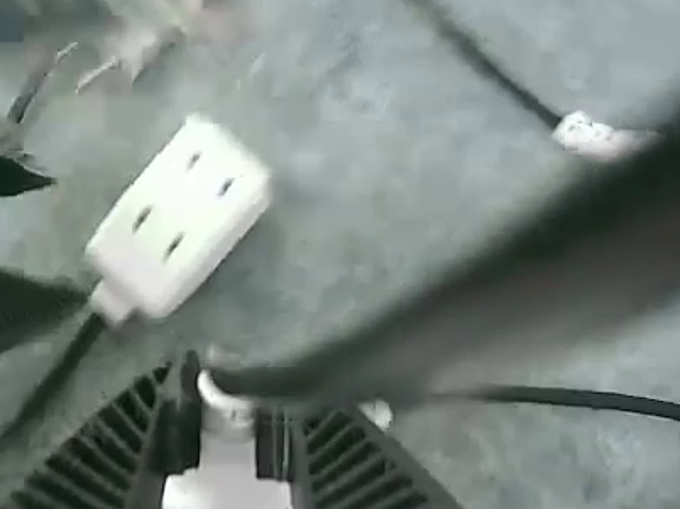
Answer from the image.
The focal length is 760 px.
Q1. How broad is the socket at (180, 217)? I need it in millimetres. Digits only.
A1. 34

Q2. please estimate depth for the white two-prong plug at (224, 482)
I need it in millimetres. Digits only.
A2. 126

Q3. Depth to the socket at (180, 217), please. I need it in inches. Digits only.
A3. 8.6

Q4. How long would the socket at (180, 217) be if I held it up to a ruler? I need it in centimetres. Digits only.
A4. 6.5

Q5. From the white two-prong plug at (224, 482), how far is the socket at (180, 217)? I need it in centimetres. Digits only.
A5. 10.5

